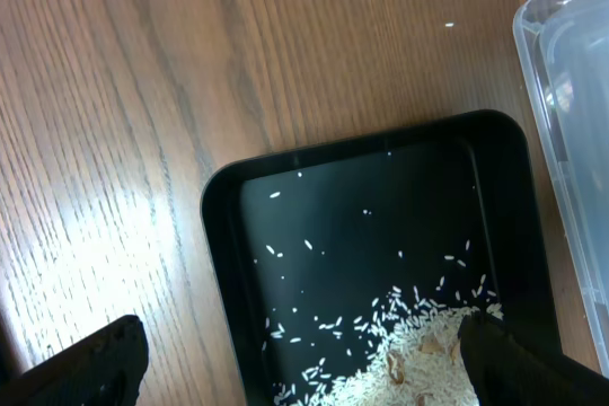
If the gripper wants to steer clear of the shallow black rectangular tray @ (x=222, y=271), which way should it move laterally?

right

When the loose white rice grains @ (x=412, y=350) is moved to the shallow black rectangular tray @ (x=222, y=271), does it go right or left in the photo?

left

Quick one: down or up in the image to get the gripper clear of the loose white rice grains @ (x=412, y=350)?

up

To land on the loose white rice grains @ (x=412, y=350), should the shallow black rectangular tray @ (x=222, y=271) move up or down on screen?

down

